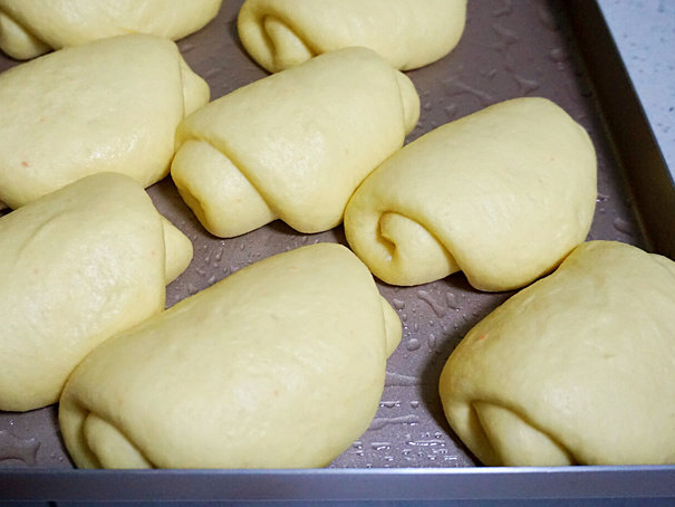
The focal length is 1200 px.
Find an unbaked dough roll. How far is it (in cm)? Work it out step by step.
Position in the image: (240, 371)
Opposite edges: (63, 434), (397, 317)
Size in the image = sqrt((397 - 63)**2 + (434 - 317)**2) = 354 px
Physical size ~ 11.2 cm
Distance = focal length * physical size / size in the image = 1200 * 11.2 / 354 = 38.0 cm
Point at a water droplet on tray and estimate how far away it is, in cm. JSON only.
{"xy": [11, 449], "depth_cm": 40.0}
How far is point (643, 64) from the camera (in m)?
0.53
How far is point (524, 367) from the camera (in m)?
0.38
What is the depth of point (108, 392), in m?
0.37
